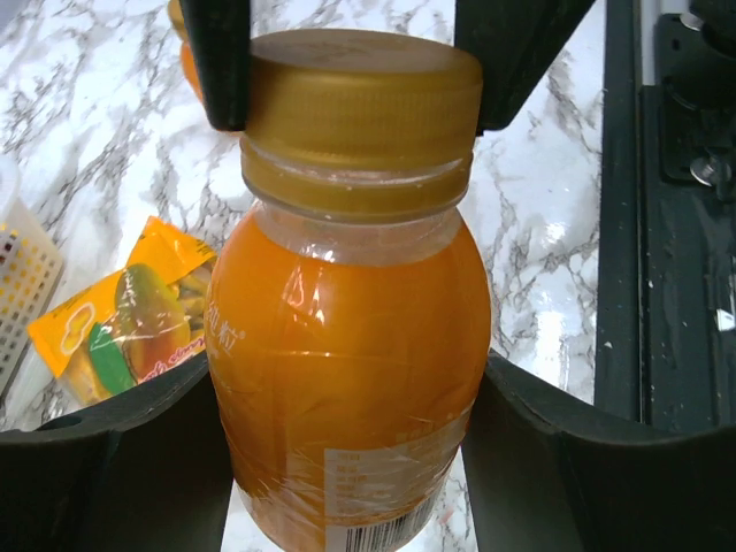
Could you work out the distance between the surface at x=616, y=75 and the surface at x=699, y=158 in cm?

11.9 centimetres

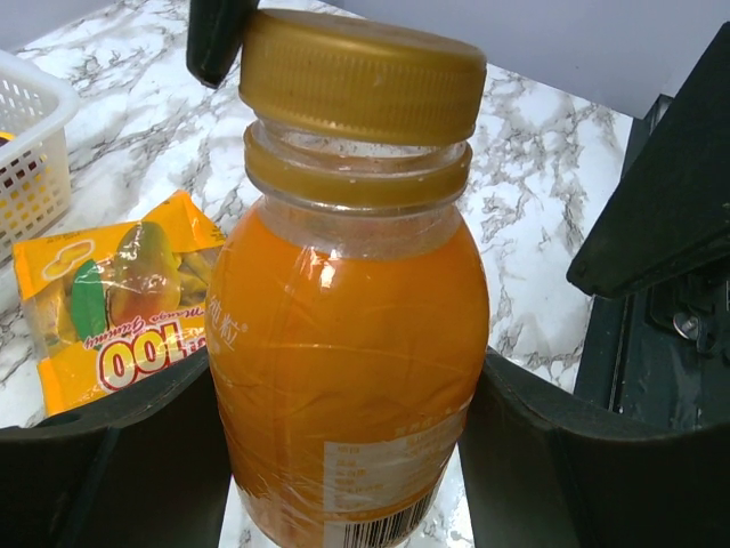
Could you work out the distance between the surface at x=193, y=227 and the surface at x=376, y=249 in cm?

29.7 centimetres

